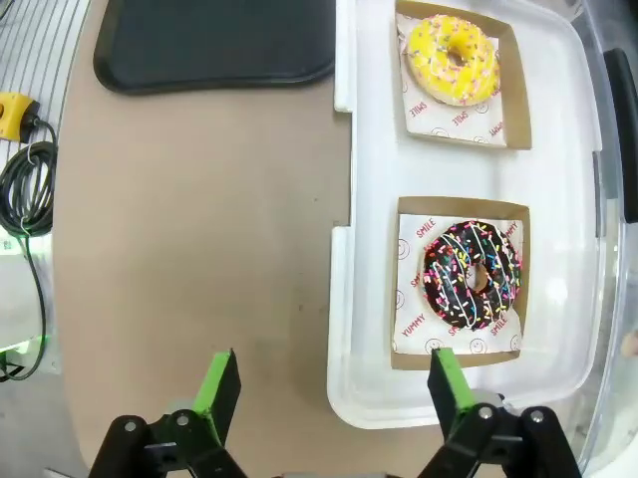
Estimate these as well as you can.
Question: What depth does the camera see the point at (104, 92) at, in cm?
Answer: 30.0 cm

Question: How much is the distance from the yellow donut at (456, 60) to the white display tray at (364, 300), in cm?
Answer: 23.6 cm

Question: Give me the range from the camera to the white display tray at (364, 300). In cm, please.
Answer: 30.4 cm

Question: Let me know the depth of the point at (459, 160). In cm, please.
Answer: 31.3 cm

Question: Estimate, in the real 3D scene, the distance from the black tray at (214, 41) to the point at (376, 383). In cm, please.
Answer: 35.8 cm

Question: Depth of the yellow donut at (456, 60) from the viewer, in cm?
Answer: 28.6 cm

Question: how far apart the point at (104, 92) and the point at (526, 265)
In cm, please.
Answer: 44.6 cm

